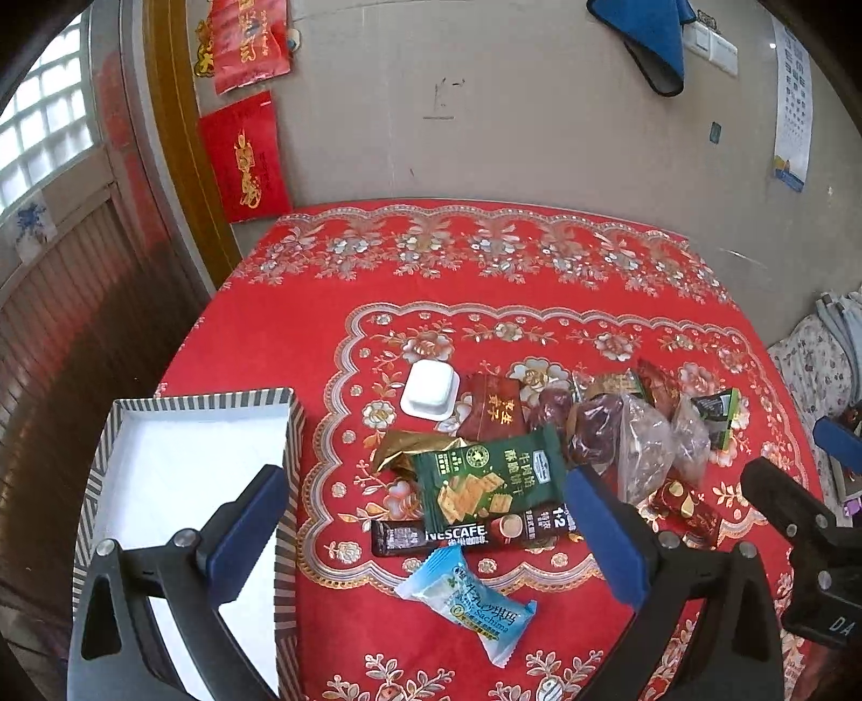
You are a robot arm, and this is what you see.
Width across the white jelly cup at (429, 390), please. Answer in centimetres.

4.2 cm

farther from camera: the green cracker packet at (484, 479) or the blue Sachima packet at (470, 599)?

the green cracker packet

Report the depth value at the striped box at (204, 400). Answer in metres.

0.234 m

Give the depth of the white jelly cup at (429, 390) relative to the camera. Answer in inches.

10.2 in

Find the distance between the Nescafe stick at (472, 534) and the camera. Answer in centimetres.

18.8 cm

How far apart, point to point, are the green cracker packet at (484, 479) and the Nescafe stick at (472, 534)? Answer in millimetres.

36 mm

